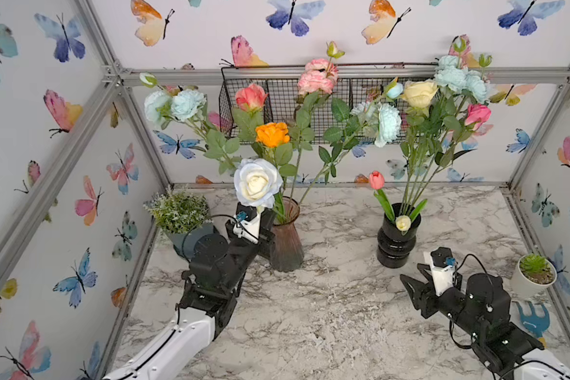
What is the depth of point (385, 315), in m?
0.940
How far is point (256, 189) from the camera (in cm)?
60.1
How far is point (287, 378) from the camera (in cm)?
84.2
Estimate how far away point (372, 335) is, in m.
0.908
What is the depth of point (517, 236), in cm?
110.4
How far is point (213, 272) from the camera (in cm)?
59.5
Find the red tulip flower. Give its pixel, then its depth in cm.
(377, 180), 82.3 cm
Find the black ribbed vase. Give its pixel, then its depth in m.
(398, 231), 0.788 m
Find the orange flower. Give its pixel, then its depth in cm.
(272, 134), 81.4 cm
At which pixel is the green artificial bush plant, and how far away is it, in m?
(178, 212), 0.934 m
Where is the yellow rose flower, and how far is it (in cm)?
(418, 94), 78.5 cm
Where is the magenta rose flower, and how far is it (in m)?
(478, 114), 0.782 m
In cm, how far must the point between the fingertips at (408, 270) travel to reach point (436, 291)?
10.7
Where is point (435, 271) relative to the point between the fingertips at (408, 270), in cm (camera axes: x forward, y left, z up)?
-10.9, -2.8, 1.2
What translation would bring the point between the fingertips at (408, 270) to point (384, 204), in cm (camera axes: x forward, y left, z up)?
8.9, 3.8, 14.8
